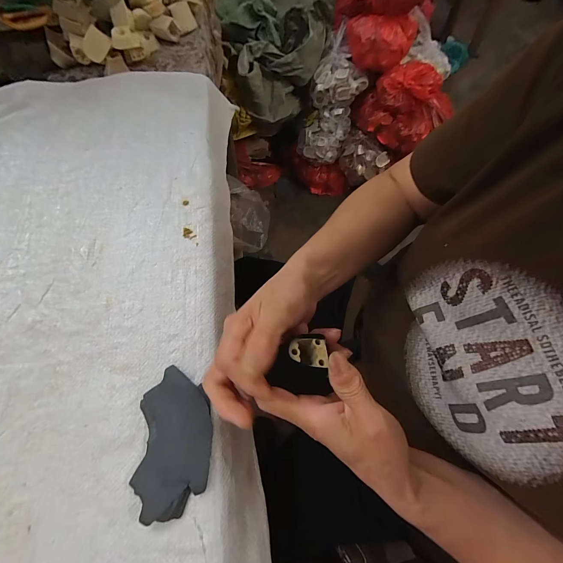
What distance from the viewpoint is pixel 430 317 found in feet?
0.84

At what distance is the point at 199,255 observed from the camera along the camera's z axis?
38.8 cm

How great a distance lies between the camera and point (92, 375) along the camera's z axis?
1.087 feet

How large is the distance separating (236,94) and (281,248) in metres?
0.57

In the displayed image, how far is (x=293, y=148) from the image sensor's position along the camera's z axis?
1264 millimetres

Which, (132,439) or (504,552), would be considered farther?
(132,439)

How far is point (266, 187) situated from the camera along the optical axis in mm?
1298

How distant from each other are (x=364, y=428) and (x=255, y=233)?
34.24 inches

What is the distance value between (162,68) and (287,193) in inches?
31.79

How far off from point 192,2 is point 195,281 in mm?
578

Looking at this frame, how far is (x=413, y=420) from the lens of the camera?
0.937ft

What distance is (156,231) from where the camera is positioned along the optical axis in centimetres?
40.2

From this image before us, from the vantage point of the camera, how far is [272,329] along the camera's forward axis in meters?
0.21

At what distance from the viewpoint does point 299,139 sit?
1.17 meters

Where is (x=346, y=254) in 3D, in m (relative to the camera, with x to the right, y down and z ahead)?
(0.063, -0.027, 0.291)

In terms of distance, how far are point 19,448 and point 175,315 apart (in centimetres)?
20.4

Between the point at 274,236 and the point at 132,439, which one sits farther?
the point at 274,236

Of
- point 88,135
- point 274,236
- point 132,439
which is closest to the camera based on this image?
point 132,439

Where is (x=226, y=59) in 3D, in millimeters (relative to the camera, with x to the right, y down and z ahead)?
(-143, -568, 745)

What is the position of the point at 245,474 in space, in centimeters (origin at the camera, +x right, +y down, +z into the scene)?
(-4.0, 21.1, 32.5)

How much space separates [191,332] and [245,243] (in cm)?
64.5

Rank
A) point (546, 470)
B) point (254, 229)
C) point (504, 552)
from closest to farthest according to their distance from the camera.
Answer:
point (546, 470)
point (504, 552)
point (254, 229)

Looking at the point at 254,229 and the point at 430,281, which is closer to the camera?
the point at 430,281
